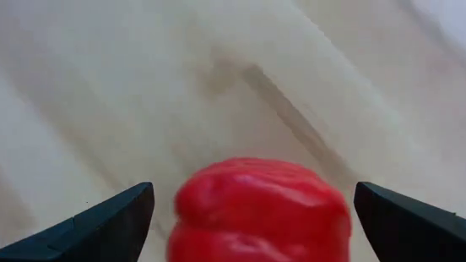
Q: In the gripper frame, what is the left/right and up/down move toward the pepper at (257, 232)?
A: Left 0mm and down 25mm
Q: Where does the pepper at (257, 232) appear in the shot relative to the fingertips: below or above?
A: Below
